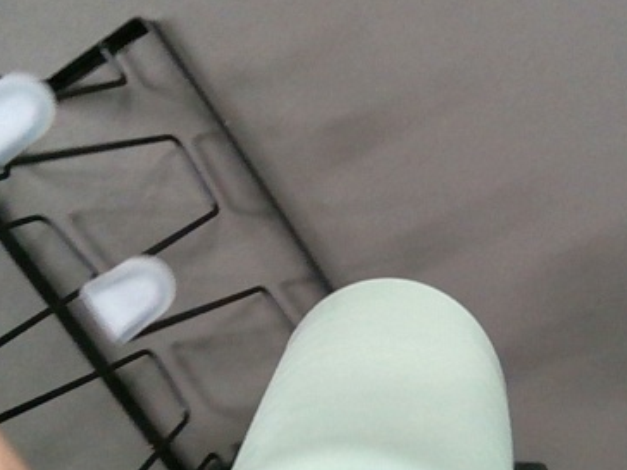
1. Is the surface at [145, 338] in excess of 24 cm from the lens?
yes
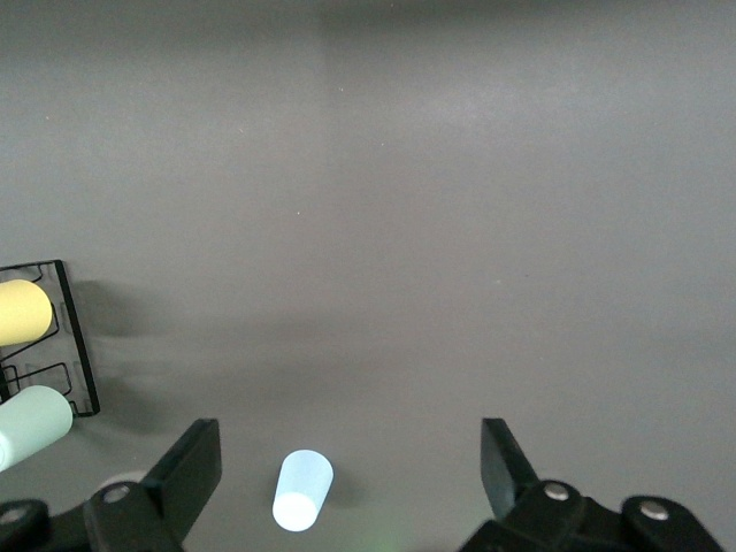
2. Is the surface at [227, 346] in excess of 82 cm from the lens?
no
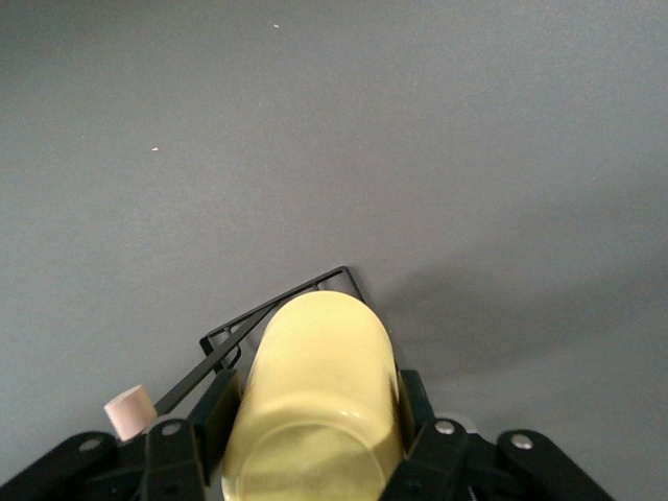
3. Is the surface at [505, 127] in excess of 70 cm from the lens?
no
